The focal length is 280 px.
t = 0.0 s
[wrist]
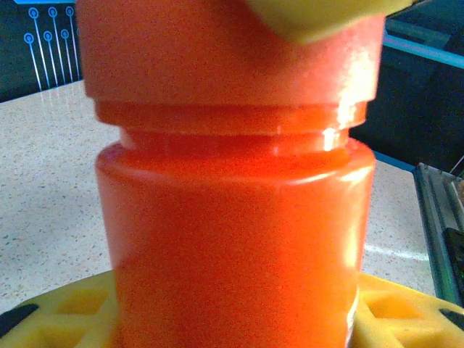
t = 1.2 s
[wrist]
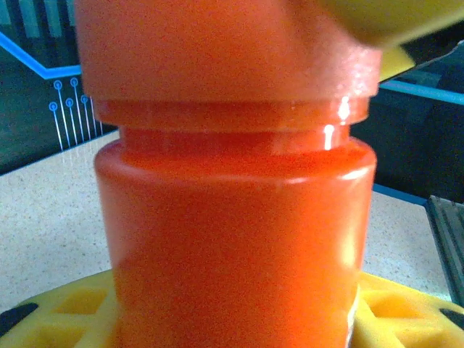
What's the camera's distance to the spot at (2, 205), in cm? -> 42
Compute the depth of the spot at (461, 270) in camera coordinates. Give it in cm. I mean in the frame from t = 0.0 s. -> 37
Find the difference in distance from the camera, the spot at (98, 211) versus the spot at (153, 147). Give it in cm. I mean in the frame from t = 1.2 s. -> 39
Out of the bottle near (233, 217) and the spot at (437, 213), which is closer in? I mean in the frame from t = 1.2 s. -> bottle near (233, 217)
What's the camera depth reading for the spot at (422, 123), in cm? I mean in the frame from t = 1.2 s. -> 56
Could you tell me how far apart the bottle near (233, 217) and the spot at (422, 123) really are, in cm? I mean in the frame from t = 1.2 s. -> 65
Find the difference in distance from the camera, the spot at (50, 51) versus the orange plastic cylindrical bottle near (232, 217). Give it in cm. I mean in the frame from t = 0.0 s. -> 50
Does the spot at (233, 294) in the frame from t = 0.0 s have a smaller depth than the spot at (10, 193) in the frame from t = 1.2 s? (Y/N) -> Y
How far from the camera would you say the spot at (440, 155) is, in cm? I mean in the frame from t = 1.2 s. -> 57
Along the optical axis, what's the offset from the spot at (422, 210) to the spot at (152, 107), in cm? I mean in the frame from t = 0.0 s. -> -44
